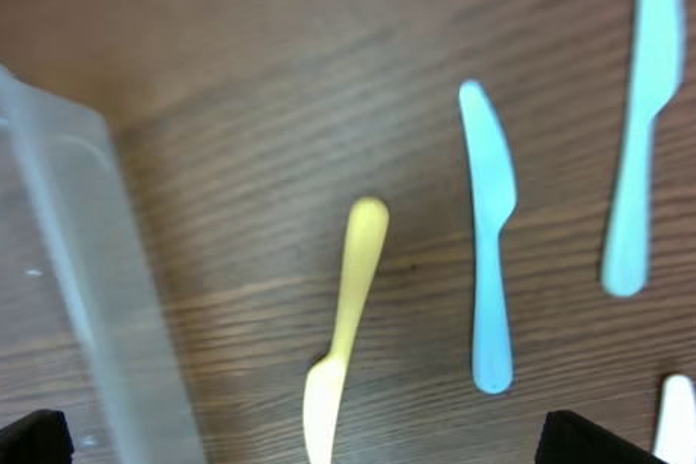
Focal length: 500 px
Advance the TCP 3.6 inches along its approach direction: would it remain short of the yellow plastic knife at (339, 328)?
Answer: Yep
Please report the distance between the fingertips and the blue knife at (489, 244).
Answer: 8.5 inches
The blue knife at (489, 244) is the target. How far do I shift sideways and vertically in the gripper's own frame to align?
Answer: Right 4.2 inches / down 1.5 inches
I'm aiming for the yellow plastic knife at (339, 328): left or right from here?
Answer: Right
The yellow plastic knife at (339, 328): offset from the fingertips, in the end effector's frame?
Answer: Right 1.0 inches / down 3.6 inches / forward 7.1 inches
